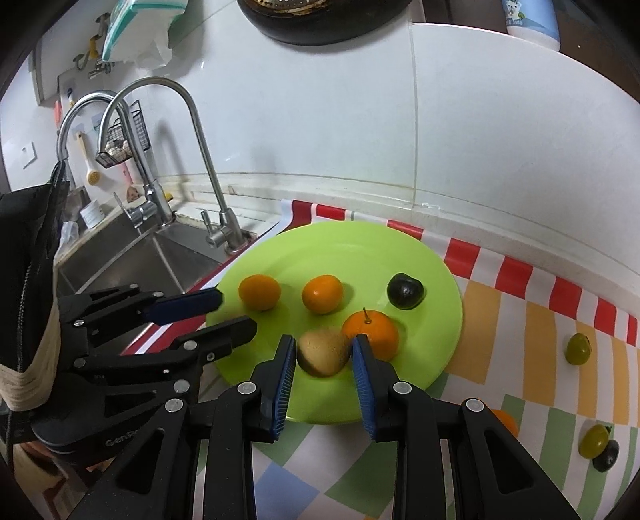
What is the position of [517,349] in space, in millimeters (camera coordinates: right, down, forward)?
(162, 62, 153)

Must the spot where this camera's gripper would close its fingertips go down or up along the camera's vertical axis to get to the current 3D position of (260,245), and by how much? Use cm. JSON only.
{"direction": "up", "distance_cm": 6.9}

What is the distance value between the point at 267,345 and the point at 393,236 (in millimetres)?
166

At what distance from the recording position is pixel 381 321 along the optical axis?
0.504ft

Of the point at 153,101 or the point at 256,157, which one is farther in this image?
the point at 153,101

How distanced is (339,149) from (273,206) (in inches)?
5.61

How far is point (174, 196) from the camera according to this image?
53.3 cm

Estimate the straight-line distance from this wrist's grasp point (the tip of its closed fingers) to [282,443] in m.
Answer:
0.078

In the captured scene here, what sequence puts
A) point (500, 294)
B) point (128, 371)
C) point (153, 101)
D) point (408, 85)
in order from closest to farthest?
1. point (128, 371)
2. point (408, 85)
3. point (500, 294)
4. point (153, 101)

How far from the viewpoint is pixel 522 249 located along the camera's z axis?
19.2 cm

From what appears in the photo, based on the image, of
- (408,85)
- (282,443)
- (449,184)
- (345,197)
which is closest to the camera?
(282,443)

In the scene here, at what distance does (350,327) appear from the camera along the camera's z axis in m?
0.156

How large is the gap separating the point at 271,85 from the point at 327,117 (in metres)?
0.092

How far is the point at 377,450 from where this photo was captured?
0.122 m

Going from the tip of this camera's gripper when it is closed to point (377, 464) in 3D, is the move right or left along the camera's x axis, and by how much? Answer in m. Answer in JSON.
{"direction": "right", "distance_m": 0.031}

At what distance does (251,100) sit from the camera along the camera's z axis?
0.878ft

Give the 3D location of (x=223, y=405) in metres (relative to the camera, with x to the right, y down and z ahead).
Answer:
(-0.031, 0.040, 0.064)

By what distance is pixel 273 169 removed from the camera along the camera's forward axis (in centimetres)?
33.3

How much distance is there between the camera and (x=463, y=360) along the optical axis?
0.159 metres

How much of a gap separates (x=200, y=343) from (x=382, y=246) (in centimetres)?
19.6

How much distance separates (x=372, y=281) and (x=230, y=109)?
1.069ft

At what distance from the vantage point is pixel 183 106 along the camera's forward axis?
33.2cm

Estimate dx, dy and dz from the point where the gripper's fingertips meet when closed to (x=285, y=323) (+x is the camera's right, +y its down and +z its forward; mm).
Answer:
(-33, 4, 74)

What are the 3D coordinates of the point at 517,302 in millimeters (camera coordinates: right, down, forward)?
(189, 27, 187)

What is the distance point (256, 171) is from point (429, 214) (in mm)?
266

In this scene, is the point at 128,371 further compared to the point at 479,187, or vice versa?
the point at 479,187
